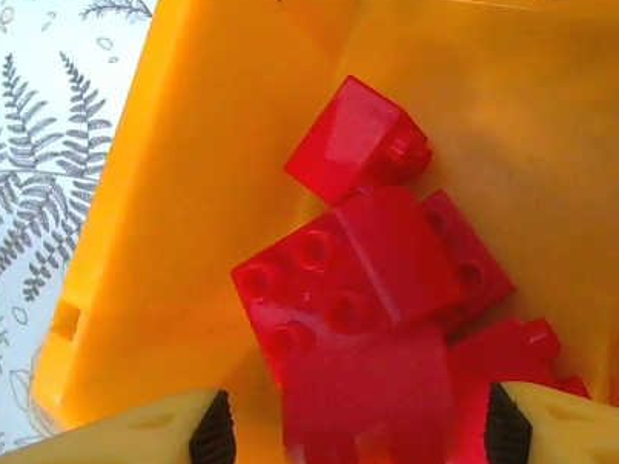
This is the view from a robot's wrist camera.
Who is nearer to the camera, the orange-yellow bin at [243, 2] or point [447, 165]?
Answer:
The orange-yellow bin at [243, 2] is closest.
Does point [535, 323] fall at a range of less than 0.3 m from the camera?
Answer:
yep
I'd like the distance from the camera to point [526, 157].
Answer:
I'd say 0.168 m.
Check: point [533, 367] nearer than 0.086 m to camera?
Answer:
nope
